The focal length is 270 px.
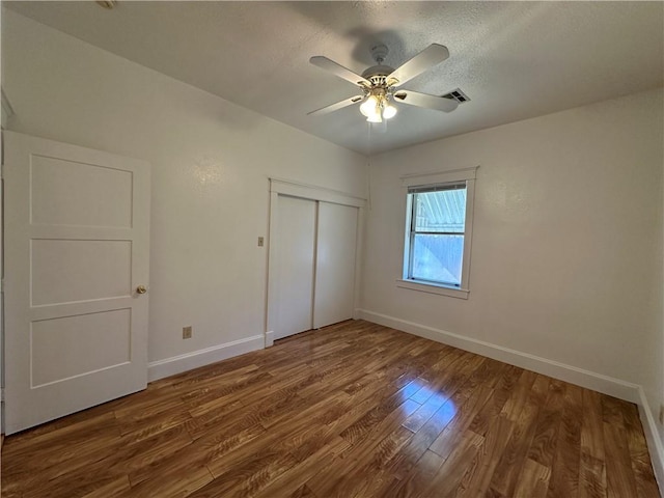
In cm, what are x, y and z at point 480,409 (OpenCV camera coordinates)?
(122, 131, 225)

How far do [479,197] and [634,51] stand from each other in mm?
1650

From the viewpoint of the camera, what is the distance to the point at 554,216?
2830 millimetres

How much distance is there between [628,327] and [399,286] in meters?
2.33

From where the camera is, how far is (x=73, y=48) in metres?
2.01

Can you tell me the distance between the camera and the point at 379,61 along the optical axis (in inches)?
80.0

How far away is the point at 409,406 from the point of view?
226 cm

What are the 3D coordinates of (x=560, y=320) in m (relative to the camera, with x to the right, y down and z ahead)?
(2.33, 0.72, 2.79)

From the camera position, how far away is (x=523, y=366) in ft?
9.82

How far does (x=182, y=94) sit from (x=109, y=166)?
3.18 ft

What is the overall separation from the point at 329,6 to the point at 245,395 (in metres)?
2.86

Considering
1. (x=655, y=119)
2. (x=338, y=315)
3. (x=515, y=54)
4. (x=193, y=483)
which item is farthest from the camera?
(x=338, y=315)

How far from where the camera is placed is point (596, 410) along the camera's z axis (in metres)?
2.29

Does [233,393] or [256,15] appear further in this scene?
[233,393]

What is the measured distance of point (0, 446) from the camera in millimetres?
1620

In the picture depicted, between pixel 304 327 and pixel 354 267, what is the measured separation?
127cm

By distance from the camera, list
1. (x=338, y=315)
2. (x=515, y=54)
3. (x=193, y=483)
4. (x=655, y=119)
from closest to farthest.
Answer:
(x=193, y=483) → (x=515, y=54) → (x=655, y=119) → (x=338, y=315)

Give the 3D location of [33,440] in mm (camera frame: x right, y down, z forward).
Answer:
(-1895, 1216, 1742)

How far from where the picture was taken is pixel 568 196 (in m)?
2.75

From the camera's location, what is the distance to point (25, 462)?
1.57m

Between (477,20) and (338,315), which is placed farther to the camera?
(338,315)

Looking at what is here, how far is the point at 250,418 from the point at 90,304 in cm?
147

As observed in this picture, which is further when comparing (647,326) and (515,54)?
(647,326)
